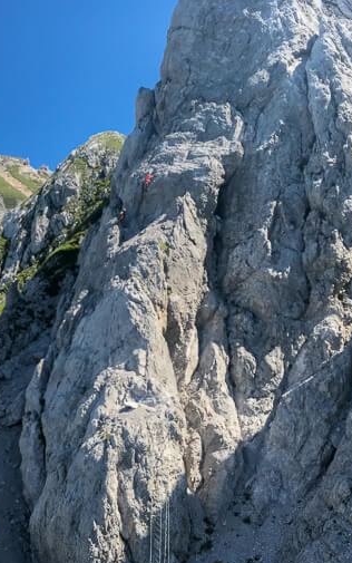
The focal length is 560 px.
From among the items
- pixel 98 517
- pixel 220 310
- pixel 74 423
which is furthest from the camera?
pixel 220 310

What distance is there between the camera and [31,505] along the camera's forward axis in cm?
4272

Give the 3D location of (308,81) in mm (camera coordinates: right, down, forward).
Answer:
(12454, -18632, 58884)

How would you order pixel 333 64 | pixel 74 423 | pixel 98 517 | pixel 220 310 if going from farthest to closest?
pixel 333 64, pixel 220 310, pixel 74 423, pixel 98 517

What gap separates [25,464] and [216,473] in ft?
54.4

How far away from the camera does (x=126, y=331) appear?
148ft

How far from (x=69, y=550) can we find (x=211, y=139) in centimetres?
4074

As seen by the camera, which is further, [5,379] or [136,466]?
[5,379]

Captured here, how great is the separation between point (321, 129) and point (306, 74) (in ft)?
27.2

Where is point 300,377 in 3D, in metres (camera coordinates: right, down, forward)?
(9.51, 7.54, 43.18)

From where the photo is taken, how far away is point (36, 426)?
45864mm

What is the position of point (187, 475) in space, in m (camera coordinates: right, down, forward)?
(0.89, 14.39, 39.72)

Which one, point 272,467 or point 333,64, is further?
point 333,64

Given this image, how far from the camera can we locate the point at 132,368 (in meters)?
43.2

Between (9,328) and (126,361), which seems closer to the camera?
(126,361)

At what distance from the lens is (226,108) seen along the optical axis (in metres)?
61.1

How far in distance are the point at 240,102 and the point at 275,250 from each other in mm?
19467

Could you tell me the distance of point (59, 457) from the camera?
40704 millimetres

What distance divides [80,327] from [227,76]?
33.4 m

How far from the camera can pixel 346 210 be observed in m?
49.0

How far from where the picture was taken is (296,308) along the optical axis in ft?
157

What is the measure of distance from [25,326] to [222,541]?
116 ft

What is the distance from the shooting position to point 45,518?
3858 centimetres
